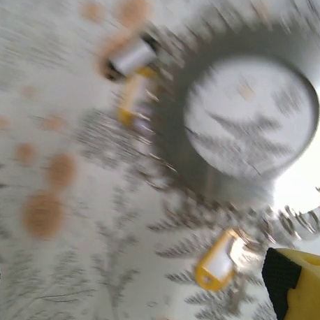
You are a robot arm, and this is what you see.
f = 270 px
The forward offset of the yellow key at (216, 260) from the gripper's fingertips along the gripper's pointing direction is 7.3 cm.
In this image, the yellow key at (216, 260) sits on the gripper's right.
